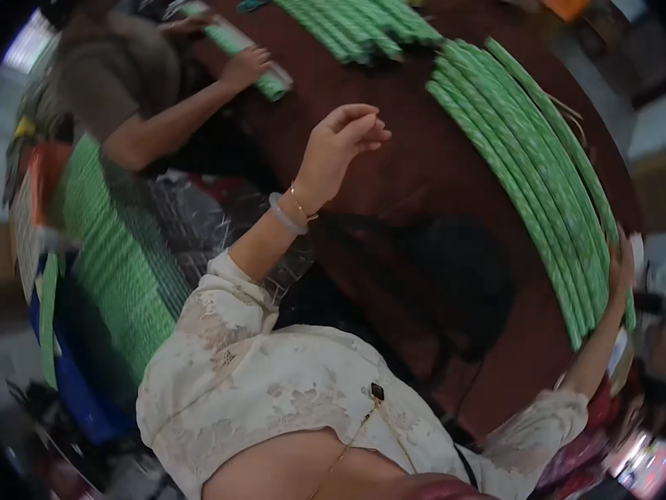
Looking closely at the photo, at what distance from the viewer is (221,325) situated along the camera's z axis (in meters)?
0.220

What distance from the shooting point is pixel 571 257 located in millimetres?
360

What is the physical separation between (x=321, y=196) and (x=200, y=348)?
0.195m

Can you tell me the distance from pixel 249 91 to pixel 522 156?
23.19 inches

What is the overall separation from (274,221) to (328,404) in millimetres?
209

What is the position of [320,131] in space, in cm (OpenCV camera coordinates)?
(-1.5, -13.4, 26.7)

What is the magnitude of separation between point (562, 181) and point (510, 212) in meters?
0.142

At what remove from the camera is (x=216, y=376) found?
0.524 feet

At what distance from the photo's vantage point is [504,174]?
0.398 metres

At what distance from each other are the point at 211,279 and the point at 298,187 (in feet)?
0.545

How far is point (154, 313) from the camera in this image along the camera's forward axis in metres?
0.668

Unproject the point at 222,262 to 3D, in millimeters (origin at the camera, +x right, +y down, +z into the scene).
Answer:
(-152, 16, 326)

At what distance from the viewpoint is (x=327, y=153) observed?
0.254 m

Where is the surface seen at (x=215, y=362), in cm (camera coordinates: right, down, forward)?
(-9.1, 8.5, 16.7)

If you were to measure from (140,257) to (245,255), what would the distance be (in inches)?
26.72

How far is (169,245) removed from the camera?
2.932ft

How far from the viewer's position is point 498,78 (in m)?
0.349

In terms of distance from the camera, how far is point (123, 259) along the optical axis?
70.3cm
